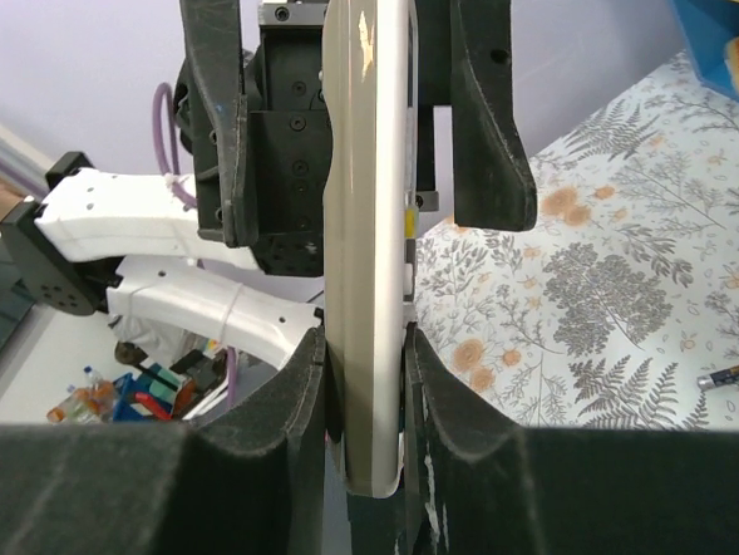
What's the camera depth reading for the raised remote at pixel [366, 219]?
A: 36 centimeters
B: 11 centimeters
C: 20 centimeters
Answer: B
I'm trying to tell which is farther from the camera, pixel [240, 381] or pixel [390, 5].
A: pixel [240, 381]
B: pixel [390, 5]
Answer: A
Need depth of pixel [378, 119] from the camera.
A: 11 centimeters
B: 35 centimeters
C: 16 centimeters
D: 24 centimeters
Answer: A
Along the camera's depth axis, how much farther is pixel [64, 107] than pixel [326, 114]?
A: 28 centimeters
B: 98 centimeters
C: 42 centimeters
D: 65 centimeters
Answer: C
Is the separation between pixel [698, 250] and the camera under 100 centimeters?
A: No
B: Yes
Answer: B
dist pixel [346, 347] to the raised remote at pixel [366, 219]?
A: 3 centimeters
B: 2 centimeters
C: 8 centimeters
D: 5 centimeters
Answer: A
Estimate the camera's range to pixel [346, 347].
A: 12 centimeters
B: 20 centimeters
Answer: A
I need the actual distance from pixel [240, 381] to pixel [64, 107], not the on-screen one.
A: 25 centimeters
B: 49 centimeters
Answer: B
